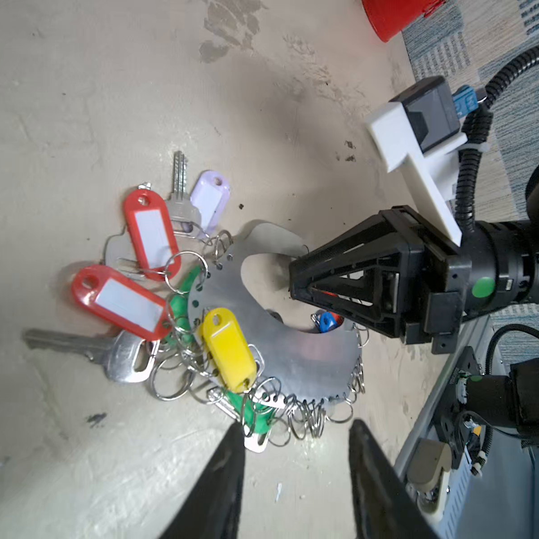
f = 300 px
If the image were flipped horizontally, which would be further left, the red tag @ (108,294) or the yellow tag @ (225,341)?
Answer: The yellow tag
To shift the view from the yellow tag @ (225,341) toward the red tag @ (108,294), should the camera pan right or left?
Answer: Left
